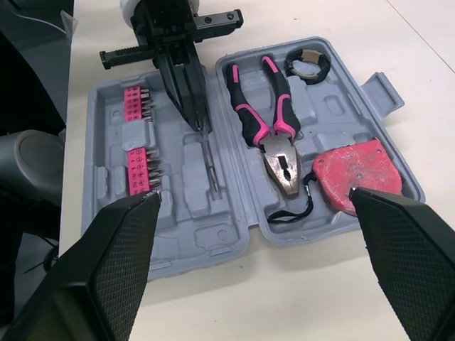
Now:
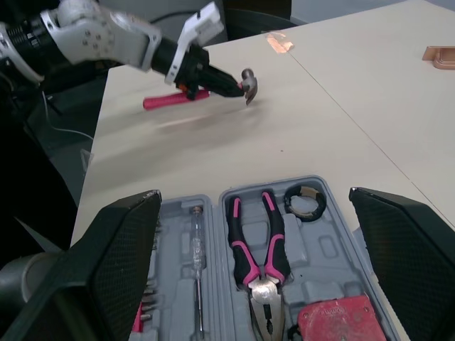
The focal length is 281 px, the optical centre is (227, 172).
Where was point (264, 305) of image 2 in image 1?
[279, 157]
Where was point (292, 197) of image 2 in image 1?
[293, 62]
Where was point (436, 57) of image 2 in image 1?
out of view
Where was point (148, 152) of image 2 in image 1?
[121, 31]
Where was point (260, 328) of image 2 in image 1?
[277, 177]
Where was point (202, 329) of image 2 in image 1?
[217, 184]
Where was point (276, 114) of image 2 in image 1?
out of view
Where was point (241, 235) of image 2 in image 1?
[245, 99]
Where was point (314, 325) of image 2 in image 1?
[330, 167]
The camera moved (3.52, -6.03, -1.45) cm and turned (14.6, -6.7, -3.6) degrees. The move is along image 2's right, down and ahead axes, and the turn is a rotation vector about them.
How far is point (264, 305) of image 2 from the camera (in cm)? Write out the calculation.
Match in image 1: (279, 157)
Lens distortion: small
Without the rotation = (279, 157) rotated by (-14.6, 6.7, 3.6) degrees = (314, 235)
Parallax in y = 235 - 305 = -70 px
Pixels from centre = 235 - 172 = 63 px
Depth = (focal length * move down - pixels from centre * move ahead) / parallax = (281 * (-6.03) - 63 * (-1.45)) / (-70) = (-1694.43 - (-91.35)) / (-70) = -1603.08 / (-70) = 22.9 cm
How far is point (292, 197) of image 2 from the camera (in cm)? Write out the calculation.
Match in image 1: (293, 62)
Lens distortion: small
Without the rotation = (293, 62) rotated by (-14.6, 6.7, 3.6) degrees = (328, 141)
Parallax in y = 141 - 197 = -56 px
Pixels from centre = 141 - 172 = -31 px
Depth = (focal length * move down - pixels from centre * move ahead) / parallax = (281 * (-6.03) - (-31) * (-1.45)) / (-56) = (-1694.43 - 44.95) / (-56) = -1739.38 / (-56) = 31.1 cm
